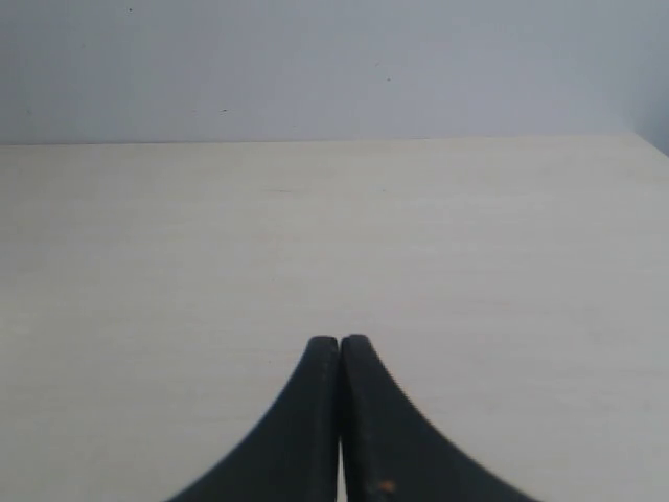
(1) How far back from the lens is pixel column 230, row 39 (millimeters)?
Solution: It's about 619 millimeters away.
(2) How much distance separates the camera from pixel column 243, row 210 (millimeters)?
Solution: Roughly 536 millimeters from the viewpoint.
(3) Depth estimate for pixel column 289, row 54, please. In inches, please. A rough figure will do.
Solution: Close to 25 inches.
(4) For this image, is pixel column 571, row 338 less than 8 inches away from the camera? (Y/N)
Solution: N
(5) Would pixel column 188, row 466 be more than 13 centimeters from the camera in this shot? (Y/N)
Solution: Y
